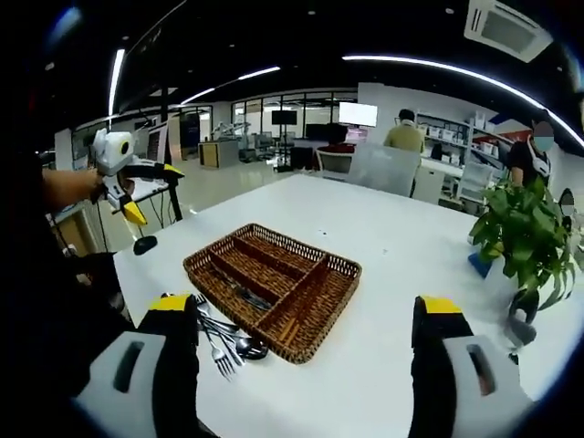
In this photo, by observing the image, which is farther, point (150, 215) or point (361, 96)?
point (361, 96)

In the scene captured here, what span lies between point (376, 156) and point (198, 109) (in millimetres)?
6475

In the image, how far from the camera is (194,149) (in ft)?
17.90

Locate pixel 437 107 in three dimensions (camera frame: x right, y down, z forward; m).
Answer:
(3.428, -2.702, 3.482)

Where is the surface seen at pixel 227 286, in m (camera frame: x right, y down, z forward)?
(-0.174, 0.168, 0.395)

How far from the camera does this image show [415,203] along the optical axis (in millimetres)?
1004

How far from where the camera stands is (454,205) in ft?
7.35

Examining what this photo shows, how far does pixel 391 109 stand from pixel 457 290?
16.934 feet

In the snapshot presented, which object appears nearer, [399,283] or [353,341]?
[353,341]

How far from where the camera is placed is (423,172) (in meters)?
2.30

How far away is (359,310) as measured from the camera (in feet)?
1.17

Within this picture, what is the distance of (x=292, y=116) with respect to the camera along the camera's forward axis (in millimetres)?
4075

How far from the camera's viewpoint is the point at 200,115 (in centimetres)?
529.1

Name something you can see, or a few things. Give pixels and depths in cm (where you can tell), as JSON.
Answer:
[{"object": "white table", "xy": [401, 274], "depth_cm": 45.9}, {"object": "brown wicker cutlery basket", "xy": [301, 246], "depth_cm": 49.7}, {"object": "potted green plant", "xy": [525, 237]}]

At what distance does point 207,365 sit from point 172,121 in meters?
6.71

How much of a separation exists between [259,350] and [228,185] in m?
3.68

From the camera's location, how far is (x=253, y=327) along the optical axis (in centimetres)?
26.7

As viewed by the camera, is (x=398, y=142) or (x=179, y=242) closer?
(x=179, y=242)
